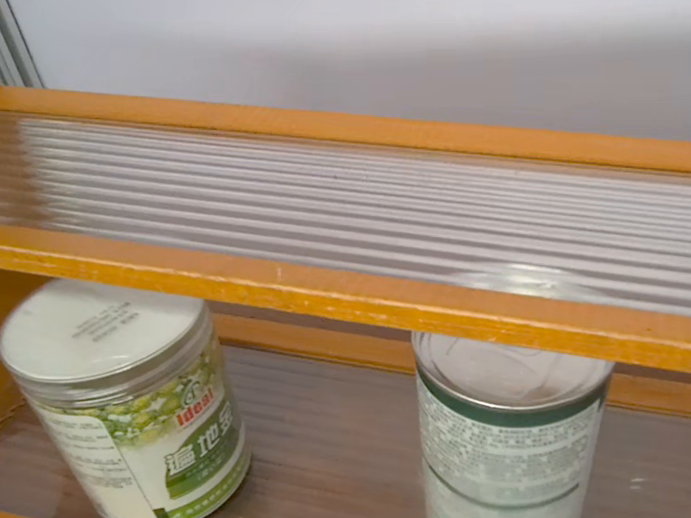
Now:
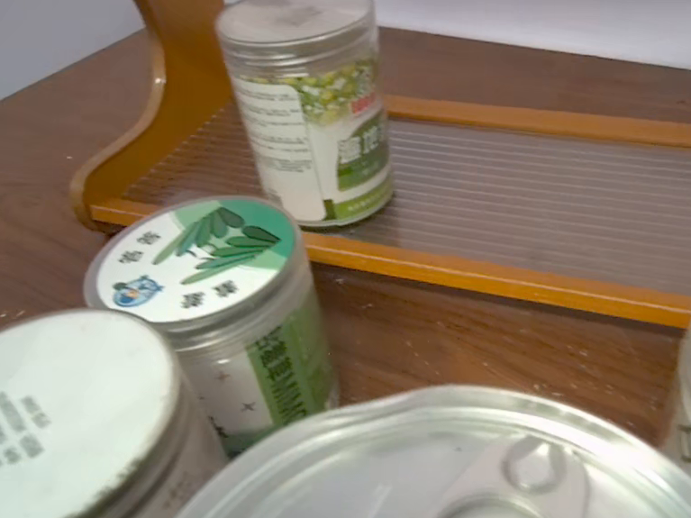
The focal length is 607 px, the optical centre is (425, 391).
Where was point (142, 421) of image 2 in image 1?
out of view
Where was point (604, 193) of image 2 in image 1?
hidden
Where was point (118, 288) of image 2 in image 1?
out of view
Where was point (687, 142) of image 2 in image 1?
hidden
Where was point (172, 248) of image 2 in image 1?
out of view
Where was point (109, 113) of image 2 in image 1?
out of view
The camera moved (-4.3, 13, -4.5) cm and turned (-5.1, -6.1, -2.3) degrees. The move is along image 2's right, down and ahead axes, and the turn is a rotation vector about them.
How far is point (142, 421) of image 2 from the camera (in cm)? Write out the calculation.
Same point in image 1: out of view, so can't triangulate
Depth ~ 17.3 cm
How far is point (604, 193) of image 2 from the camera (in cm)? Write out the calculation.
Same point in image 1: hidden, so can't triangulate
Depth ~ 39.4 cm
